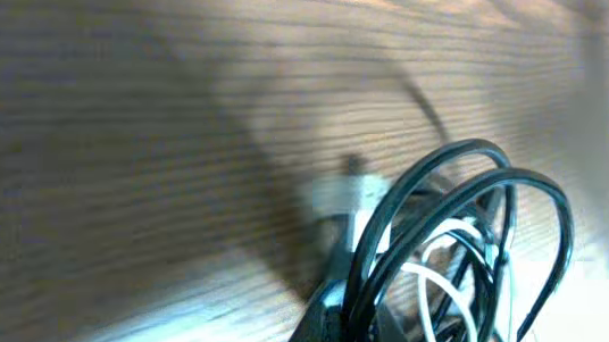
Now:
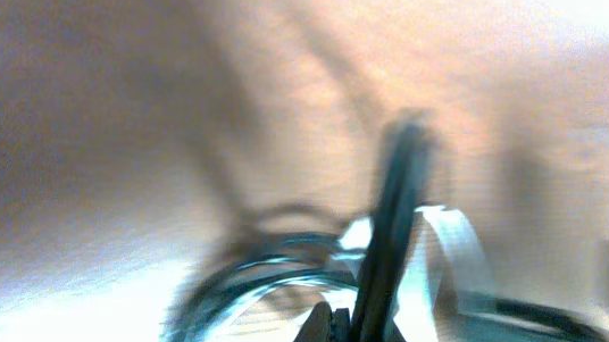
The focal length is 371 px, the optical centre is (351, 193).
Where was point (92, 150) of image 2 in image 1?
out of view
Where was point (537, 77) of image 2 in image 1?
out of view
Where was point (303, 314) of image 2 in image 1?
[181, 314]
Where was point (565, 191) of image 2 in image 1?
[593, 63]
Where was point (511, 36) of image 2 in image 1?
out of view
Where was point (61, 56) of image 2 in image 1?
out of view
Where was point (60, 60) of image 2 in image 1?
out of view
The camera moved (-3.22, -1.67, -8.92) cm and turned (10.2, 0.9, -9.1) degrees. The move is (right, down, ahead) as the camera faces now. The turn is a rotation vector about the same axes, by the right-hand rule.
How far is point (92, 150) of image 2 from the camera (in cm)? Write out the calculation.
Match in image 1: out of view, so can't triangulate
Depth ~ 12.9 cm
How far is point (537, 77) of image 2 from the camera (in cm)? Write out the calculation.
Match in image 1: out of view, so can't triangulate
Depth ~ 34.2 cm
